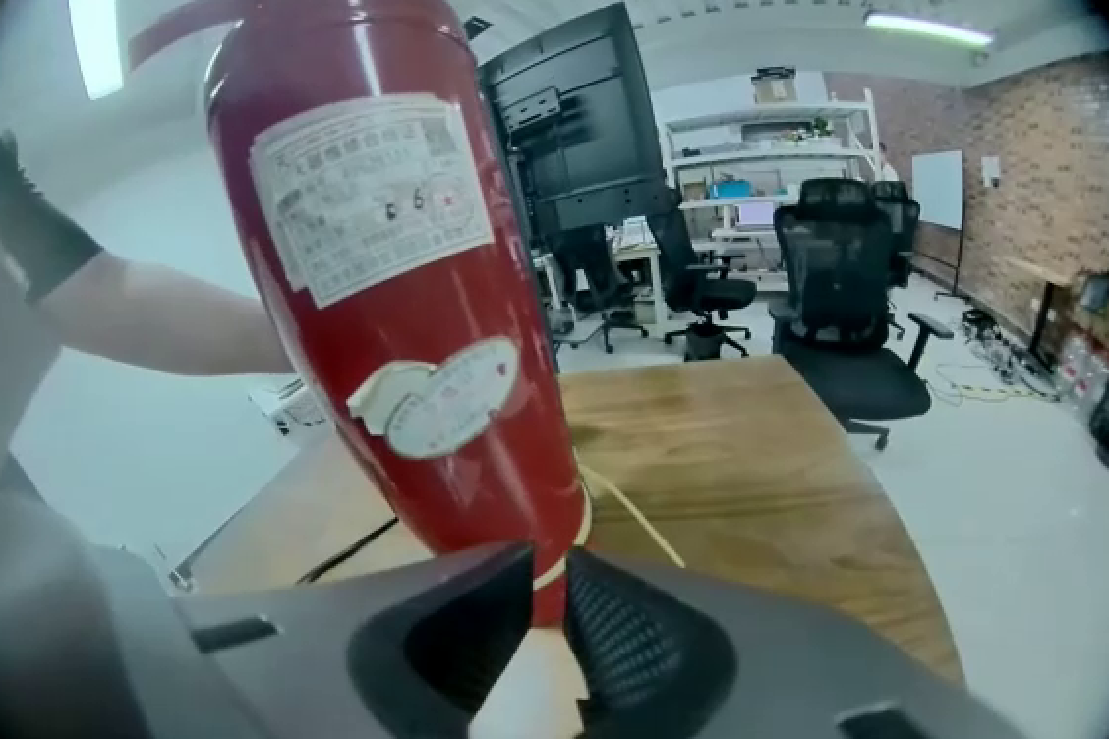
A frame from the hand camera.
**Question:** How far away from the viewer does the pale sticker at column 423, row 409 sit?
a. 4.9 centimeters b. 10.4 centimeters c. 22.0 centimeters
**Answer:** b. 10.4 centimeters

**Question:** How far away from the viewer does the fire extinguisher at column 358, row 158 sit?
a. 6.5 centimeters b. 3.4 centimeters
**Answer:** a. 6.5 centimeters

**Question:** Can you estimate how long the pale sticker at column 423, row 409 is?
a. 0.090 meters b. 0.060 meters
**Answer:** b. 0.060 meters

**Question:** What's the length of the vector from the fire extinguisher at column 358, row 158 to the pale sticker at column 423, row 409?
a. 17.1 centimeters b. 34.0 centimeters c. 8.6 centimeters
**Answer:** c. 8.6 centimeters

